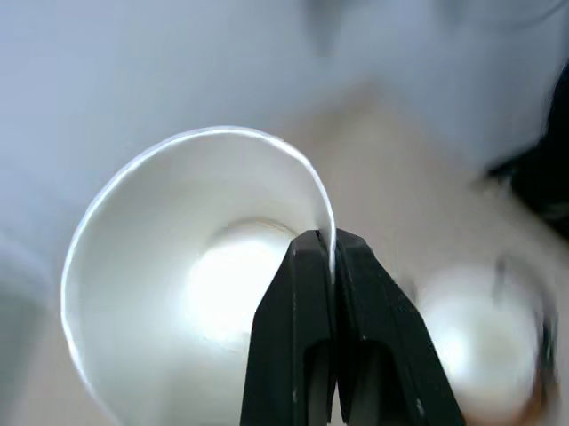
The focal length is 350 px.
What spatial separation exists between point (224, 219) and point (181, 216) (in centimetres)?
2.0

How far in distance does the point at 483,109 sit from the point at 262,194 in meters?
0.950

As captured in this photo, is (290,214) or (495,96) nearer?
(290,214)

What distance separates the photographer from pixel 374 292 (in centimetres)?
6.8

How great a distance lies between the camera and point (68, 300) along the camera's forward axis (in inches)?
3.44

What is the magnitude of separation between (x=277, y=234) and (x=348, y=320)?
0.084 metres

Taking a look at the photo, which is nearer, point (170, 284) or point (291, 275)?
point (291, 275)

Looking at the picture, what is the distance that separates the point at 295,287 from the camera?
2.69 inches

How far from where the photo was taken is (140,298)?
0.384 feet

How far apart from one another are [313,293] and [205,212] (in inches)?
3.08

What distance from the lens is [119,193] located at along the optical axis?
0.305 feet

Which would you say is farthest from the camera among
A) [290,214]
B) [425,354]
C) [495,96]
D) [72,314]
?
[495,96]

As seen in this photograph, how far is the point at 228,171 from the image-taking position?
0.113 m

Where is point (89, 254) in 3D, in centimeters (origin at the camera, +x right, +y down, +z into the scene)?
(-5.2, 1.1, 9.2)

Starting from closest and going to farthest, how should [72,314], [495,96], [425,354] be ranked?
[425,354] < [72,314] < [495,96]

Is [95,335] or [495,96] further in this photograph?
[495,96]

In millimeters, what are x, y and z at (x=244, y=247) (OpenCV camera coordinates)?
(-17, 14, 147)

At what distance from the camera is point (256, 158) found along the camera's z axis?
0.101 metres

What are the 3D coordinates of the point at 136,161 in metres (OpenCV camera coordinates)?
(-0.038, -0.014, 0.091)

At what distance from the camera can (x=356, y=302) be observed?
2.59 inches

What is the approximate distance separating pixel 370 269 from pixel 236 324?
0.085 m

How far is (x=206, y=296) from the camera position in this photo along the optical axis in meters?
0.143

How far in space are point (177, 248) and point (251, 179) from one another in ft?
0.138
